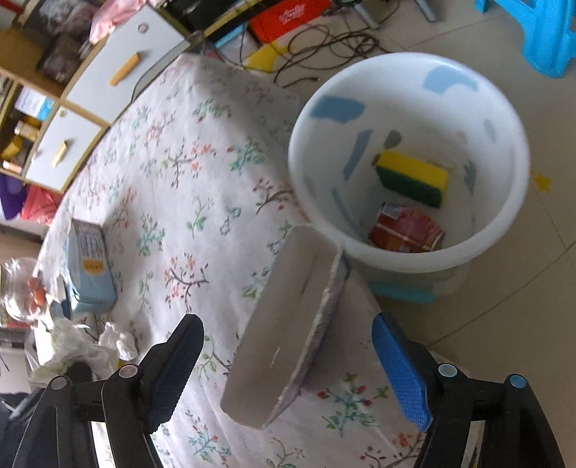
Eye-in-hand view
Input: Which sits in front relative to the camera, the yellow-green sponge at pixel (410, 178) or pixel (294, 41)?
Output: the yellow-green sponge at pixel (410, 178)
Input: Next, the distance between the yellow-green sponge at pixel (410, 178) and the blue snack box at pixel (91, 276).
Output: 0.375 m
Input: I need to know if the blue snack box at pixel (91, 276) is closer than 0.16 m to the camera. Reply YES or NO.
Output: NO
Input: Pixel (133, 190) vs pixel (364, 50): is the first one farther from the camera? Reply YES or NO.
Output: NO
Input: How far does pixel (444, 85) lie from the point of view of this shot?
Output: 0.148 m
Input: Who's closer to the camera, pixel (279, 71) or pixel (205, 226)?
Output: pixel (205, 226)
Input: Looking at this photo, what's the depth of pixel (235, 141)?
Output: 0.202 m
